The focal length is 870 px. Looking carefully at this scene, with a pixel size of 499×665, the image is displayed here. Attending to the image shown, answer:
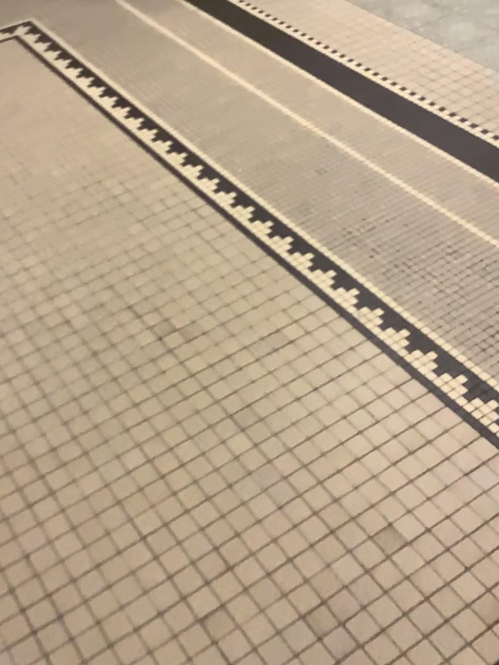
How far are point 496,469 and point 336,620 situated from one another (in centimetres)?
40

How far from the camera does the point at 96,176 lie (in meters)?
2.28

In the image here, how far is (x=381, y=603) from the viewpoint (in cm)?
138

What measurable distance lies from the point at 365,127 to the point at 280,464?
1179mm

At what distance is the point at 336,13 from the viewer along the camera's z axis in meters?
2.97

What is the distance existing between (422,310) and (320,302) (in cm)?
22

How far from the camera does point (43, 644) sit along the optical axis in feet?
4.45

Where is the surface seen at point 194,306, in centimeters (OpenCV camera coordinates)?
(-12, -6, 190)

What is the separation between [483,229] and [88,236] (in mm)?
939

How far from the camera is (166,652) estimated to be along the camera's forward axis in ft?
4.40

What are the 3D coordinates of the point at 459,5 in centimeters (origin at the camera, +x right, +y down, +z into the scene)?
(72, -113, 296)

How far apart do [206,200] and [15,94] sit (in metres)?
0.87

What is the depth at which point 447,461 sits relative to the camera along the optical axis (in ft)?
5.16

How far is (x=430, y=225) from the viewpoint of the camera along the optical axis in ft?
6.79

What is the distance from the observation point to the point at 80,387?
1.74 m

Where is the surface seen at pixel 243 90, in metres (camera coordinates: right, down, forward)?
(-0.02, -0.73, 2.58)

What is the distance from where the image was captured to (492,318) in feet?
5.99

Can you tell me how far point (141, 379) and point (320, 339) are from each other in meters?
0.38
